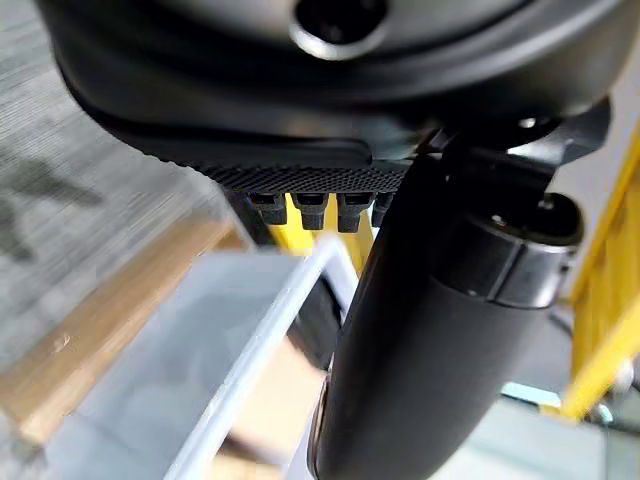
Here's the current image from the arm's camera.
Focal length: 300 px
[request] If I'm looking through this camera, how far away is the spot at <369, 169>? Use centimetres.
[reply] 8.4cm
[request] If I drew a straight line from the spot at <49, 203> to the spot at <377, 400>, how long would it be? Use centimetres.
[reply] 66.6cm
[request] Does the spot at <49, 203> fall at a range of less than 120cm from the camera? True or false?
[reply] True
